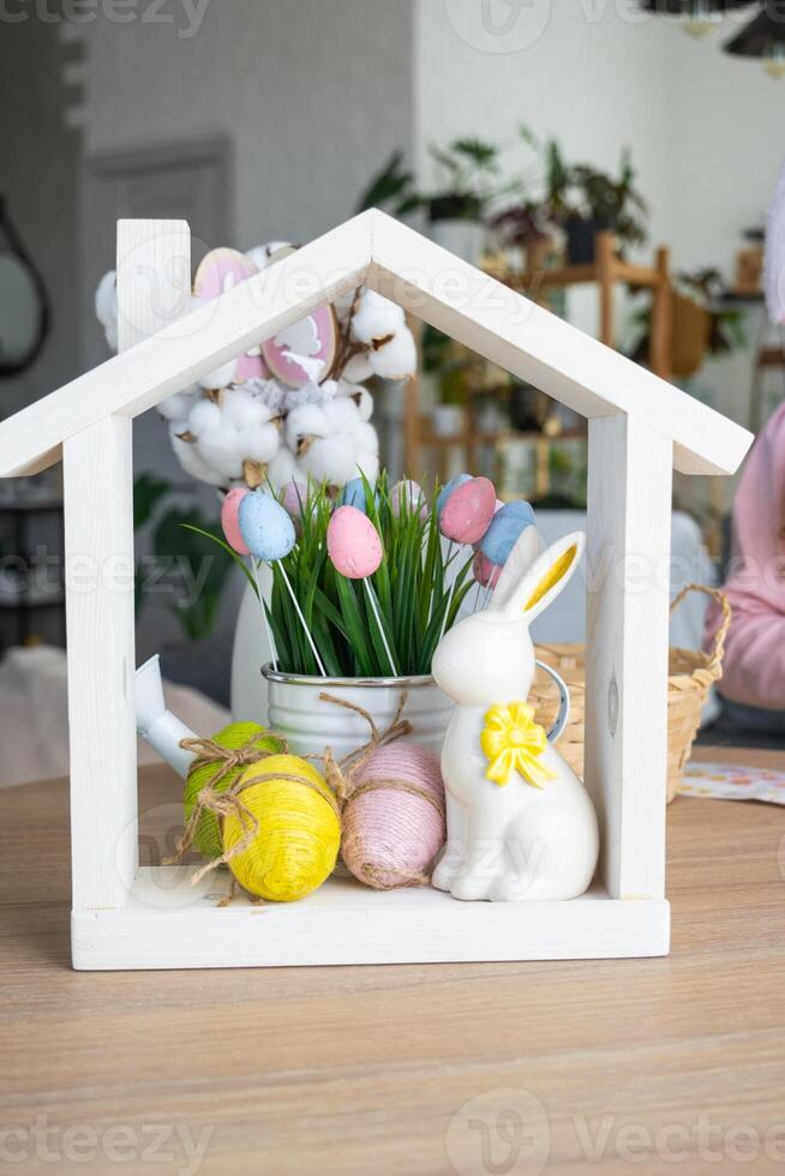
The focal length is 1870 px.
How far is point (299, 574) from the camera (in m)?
0.930
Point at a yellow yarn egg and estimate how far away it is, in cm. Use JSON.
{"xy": [285, 831], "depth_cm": 81.3}
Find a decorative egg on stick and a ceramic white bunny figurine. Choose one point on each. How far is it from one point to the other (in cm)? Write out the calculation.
Decorative egg on stick: at (271, 545), depth ≈ 87.2 cm
Ceramic white bunny figurine: at (509, 751), depth ≈ 81.9 cm
Difference in the image plane ≈ 14.1 cm
Depth difference = 87.2 − 81.9 = 5.3 cm
Straight-line distance = √(difference in the image plane² + depth difference²) = √(14.1² + 5.3²) = 15.1 cm
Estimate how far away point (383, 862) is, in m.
0.837
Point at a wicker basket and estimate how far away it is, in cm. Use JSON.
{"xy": [678, 693], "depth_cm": 104.8}
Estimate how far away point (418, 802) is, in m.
0.849
